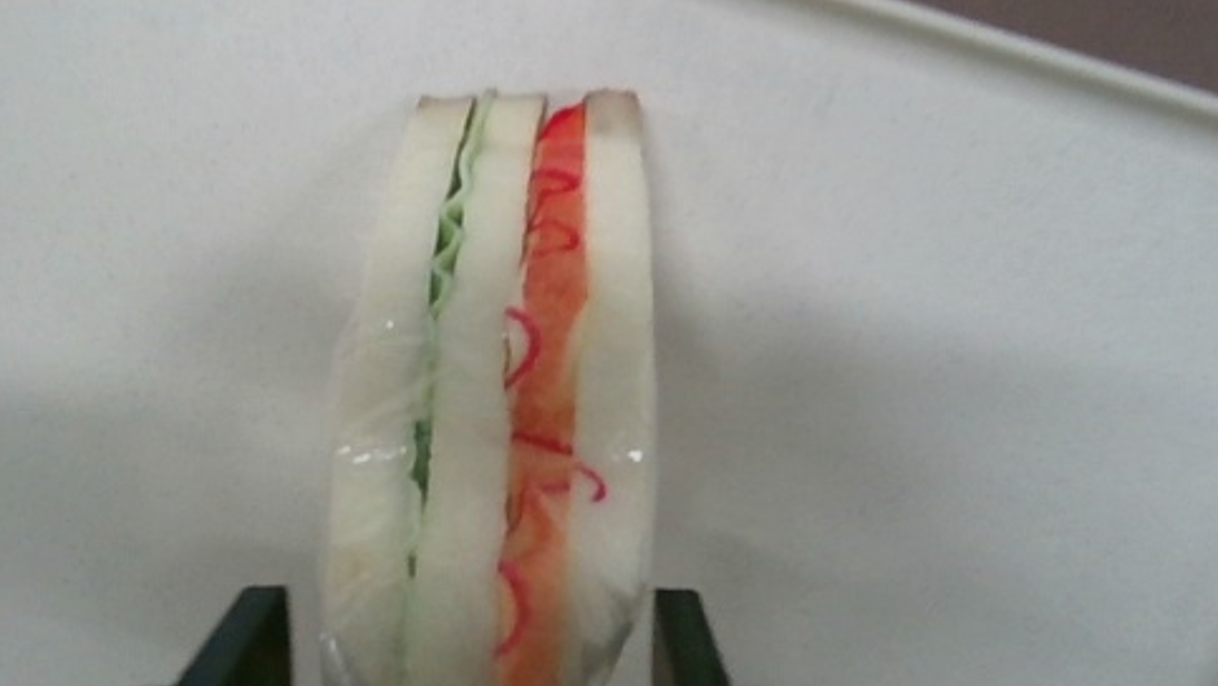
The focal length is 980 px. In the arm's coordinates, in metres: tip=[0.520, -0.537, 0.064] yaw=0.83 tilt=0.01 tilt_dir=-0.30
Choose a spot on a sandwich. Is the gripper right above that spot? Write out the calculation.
Sandwich: pixel (493, 503)
Where the gripper would land: (476, 626)
Gap right in the picture ≈ 0.004 m
Gap up in the picture ≈ 0.028 m
Picture right, in the arm's axes = (cos(yaw), sin(yaw)) = (cos(0.83), sin(0.83)) = (0.675, 0.738)
Picture up, in the arm's axes = (-sin(yaw), cos(yaw)) = (-0.738, 0.675)
Move = gap right × picture right + gap up × picture up = 0.004 × (0.675, 0.738) + 0.028 × (-0.738, 0.675) = (-0.018, 0.022) m
Goal = tip + move = (0.520, -0.537) + (-0.018, 0.022) = (0.502, -0.515) m
Length of the move = √((-0.018)² + 0.022²) = 0.028 m
Lined up (within 0.02 m)? 0.028 ≥ 0.02, so no
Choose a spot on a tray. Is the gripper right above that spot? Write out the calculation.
Tray: pixel (39, 74)
Where the gripper would land: (476, 626)
Gap right in the picture ≈ -0.093 m
Gap up in the picture ≈ 0.094 m
Picture right, in the arm's axes = (cos(yaw), sin(yaw)) = (cos(0.83), sin(0.83)) = (0.675, 0.738)
Picture up, in the arm's axes = (-sin(yaw), cos(yaw)) = (-0.738, 0.675)
Move = gap right × picture right + gap up × picture up = -0.093 × (0.675, 0.738) + 0.094 × (-0.738, 0.675) = (-0.132, -0.005) m
Goal = tip + move = (0.520, -0.537) + (-0.132, -0.005) = (0.388, -0.542) m
Length of the move = √((-0.132)² + (-0.005)²) = 0.132 m
Lined up (within 0.02 m)? 0.132 ≥ 0.02, so no
